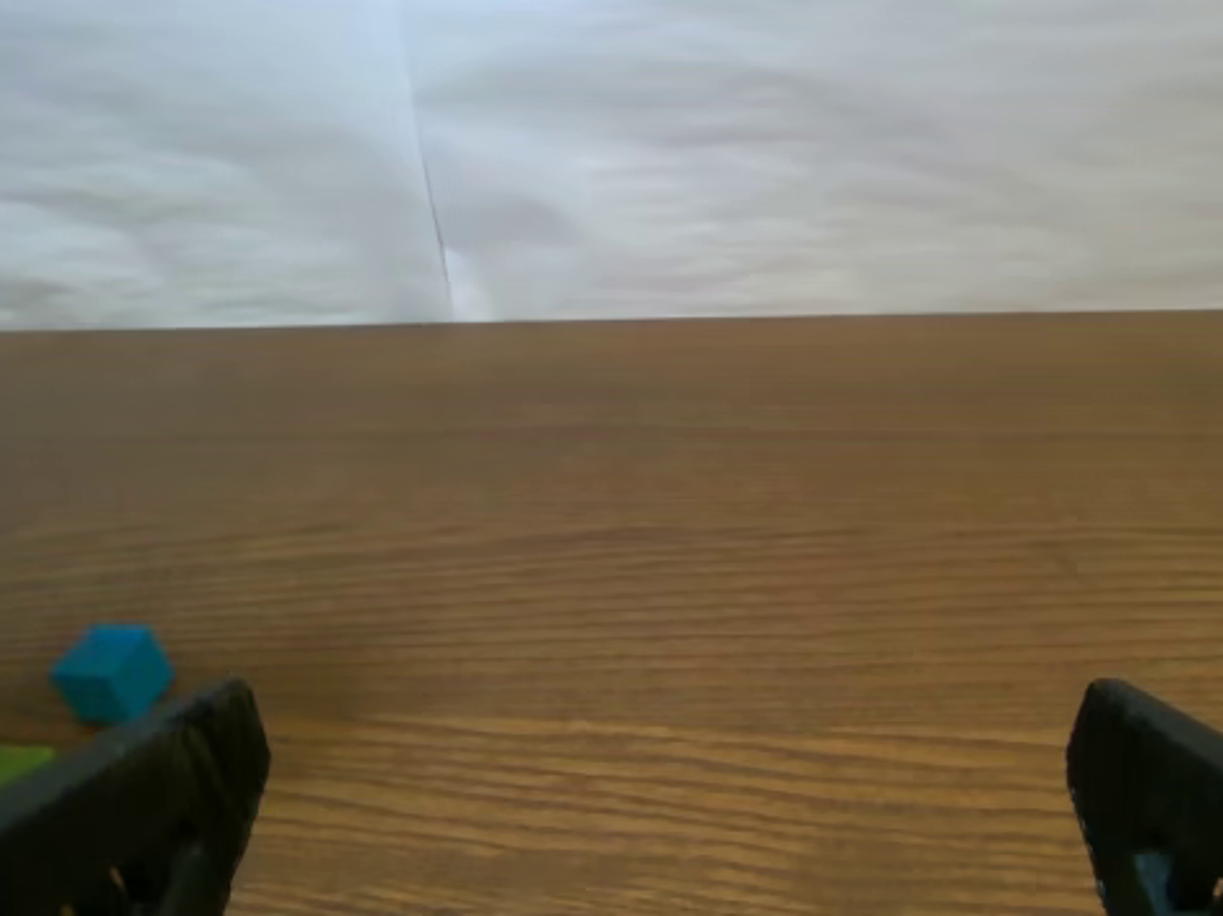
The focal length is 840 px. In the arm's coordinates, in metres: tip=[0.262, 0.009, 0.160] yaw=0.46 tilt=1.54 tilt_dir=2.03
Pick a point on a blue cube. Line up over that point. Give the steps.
Blue cube: at (111, 674)
Spot straight below the gripper: below the image
Offset right in the image ≈ -0.224 m
Offset up in the image ≈ 0.160 m
Image right, in the arm's axes = (cos(yaw), sin(yaw)) = (cos(0.46), sin(0.46)) = (0.896, 0.444)
Image up, in the arm's axes = (-sin(yaw), cos(yaw)) = (-0.444, 0.896)
Move = offset right × image right + offset up × image up = -0.224 × (0.896, 0.444) + 0.160 × (-0.444, 0.896) = (-0.272, 0.044) m
Target = tip + move = (0.262, 0.009) + (-0.272, 0.044) = (-0.010, 0.053) m
Length of the move = √((-0.272)² + 0.044²) = 0.276 m
Already lined up (within 0.02 m)? 0.276 ≥ 0.02, so no
